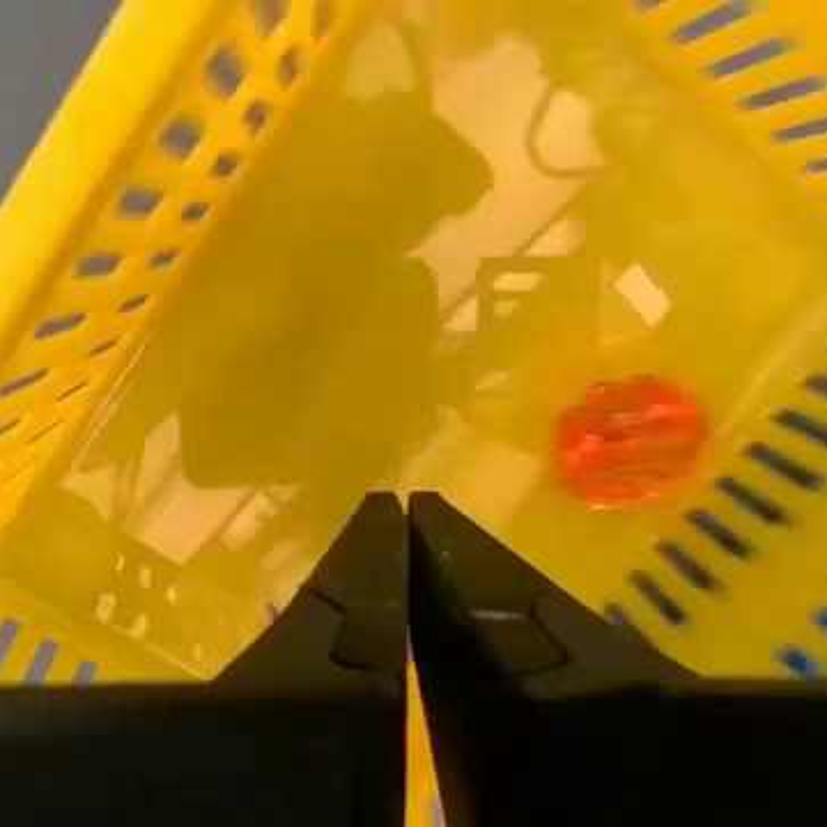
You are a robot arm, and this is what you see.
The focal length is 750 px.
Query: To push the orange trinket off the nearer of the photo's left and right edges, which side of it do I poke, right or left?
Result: left
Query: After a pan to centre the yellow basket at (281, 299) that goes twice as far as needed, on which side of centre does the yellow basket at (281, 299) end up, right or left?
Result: right
